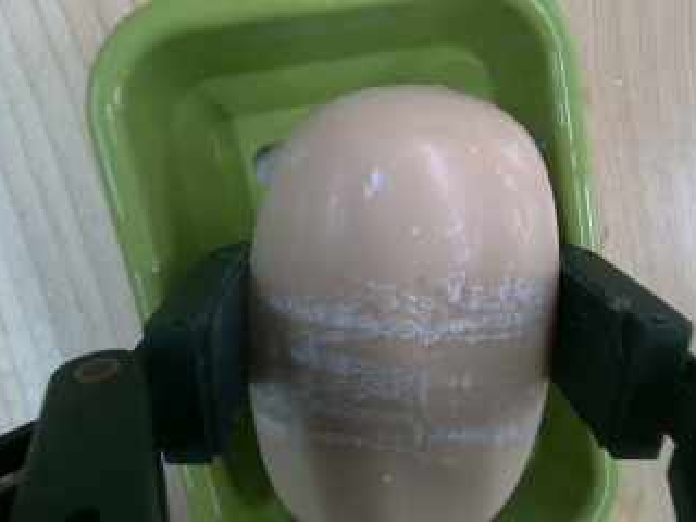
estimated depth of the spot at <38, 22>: 0.112 m
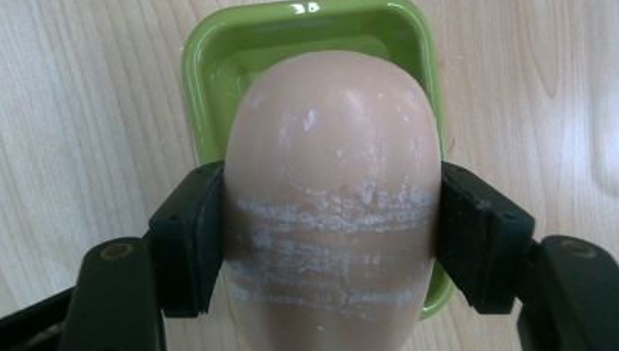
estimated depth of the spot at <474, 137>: 0.168 m
